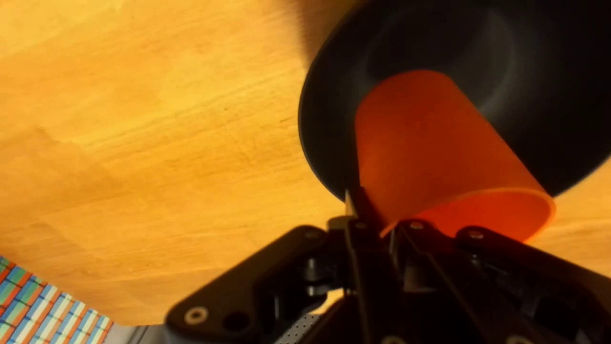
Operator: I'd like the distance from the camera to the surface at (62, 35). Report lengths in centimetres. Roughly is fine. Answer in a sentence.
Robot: The surface at (62, 35) appears at a camera distance of 25 cm.
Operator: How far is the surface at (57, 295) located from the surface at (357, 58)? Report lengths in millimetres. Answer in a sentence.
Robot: Going straight from the surface at (57, 295) to the surface at (357, 58) covers 975 mm.
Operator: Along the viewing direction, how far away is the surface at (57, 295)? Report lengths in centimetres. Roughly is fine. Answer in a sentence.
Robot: The estimated depth of the surface at (57, 295) from the camera is 86 cm.
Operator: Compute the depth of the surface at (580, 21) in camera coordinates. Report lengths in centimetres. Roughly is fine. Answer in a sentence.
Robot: From the lens, the surface at (580, 21) is about 18 cm away.
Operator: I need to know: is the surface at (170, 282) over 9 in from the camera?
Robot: Yes.
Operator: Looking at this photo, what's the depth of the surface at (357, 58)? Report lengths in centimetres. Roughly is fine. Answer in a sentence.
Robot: The surface at (357, 58) has a depth from the camera of 23 cm.
